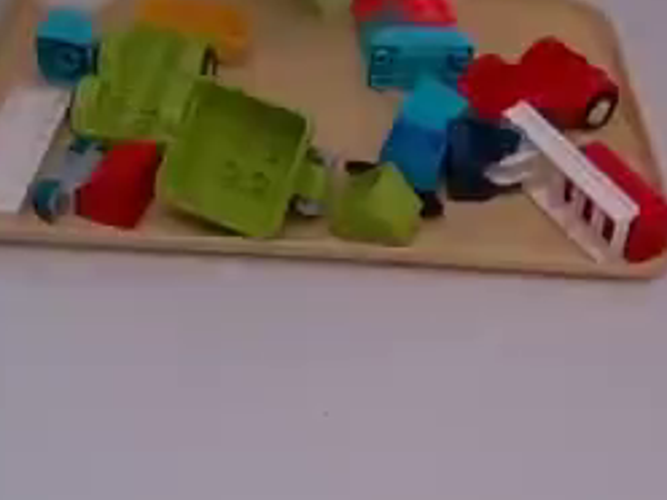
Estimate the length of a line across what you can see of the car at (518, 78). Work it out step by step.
Real size ≈ 9.3 cm
Endpoints: (465, 72), (617, 90)
Size in pixels = √((617 − 465)² + (90 − 72)²) = 153 px
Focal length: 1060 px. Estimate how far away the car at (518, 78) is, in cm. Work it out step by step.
Depth = focal length × real size / size in pixels = 1060 × 9.3 / 153 = 64.4 cm
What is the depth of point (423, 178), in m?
0.55
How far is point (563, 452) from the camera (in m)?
0.46
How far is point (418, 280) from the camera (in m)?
0.53
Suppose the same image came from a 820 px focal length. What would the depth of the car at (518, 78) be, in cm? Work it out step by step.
Depth = focal length × real size / size in pixels = 820 × 9.3 / 153 = 49.8 cm
